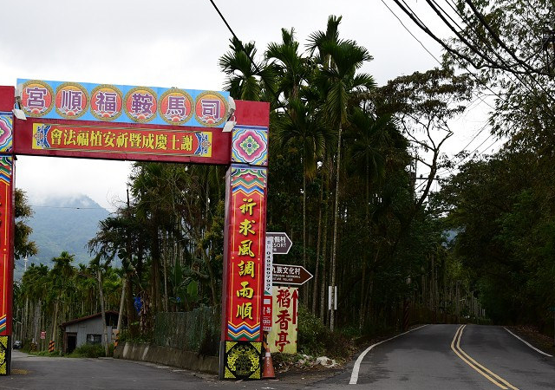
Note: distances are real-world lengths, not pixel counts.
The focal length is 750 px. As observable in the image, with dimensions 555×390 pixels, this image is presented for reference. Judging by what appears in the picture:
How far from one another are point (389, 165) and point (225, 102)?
2109 centimetres

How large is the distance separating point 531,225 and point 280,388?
91.2 ft

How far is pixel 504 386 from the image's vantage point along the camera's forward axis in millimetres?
15880

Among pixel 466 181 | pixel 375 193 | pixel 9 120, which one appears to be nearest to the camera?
pixel 9 120

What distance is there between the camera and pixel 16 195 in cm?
2307

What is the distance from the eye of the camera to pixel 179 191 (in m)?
29.8

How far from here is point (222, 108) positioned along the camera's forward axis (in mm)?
18500

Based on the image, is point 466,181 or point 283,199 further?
point 466,181

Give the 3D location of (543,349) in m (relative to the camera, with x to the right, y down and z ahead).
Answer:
(11.58, 6.75, 32.81)

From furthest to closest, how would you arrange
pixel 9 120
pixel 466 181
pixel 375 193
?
pixel 466 181 → pixel 375 193 → pixel 9 120

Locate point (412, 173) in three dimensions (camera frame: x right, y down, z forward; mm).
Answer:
(7513, -1170, 42326)

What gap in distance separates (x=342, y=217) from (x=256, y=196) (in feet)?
63.9

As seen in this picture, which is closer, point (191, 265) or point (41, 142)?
point (41, 142)

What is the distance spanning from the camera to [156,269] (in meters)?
36.1

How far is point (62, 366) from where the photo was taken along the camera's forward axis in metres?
25.4

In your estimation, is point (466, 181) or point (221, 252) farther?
point (466, 181)

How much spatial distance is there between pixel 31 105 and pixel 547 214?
22.8m

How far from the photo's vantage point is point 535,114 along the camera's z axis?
99.1 feet

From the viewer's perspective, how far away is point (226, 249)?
1849 centimetres

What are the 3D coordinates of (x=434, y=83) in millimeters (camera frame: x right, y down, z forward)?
(7681, -5455, 37550)

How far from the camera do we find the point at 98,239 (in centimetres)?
3586

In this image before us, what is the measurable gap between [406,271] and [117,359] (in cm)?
1688

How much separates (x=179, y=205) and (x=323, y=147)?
27.7 feet
